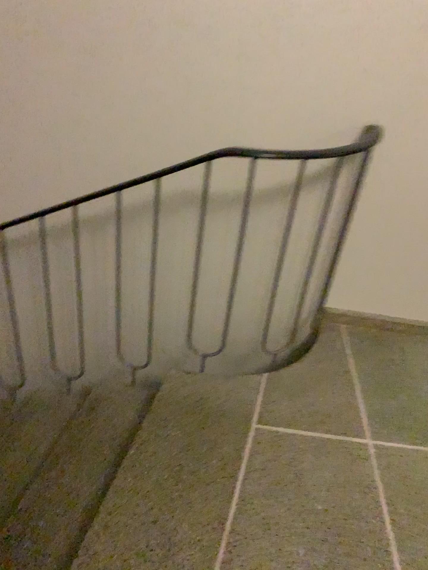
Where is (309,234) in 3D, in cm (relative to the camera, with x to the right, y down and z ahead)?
(42, -20, 205)

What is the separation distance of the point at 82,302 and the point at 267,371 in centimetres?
100

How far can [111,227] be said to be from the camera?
7.00ft

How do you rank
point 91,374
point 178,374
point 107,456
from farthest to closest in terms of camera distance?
point 91,374 > point 178,374 > point 107,456

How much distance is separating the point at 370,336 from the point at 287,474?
903 mm

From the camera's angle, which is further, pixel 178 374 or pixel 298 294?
pixel 298 294

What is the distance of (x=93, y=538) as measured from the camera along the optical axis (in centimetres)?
133

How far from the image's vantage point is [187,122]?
6.05 ft

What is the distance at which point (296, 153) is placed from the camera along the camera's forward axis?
1.85 m

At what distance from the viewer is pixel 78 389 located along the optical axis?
7.18 feet

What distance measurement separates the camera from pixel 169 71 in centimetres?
175

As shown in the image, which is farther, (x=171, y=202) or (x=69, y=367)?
(x=69, y=367)

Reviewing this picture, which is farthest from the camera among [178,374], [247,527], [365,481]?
[178,374]

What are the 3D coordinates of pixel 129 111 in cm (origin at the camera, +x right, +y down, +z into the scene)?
(-33, -65, 184)

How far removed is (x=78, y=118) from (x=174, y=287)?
0.86 m

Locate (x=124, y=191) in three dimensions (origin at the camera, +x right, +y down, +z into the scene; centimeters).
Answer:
(-38, -38, 204)

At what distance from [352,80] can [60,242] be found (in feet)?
4.75

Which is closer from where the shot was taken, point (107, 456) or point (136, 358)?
point (107, 456)

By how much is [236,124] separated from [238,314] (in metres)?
0.88

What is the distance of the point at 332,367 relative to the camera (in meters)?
2.05

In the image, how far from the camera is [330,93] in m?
1.74

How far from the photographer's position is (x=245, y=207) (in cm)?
175

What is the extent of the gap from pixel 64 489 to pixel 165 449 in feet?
1.21
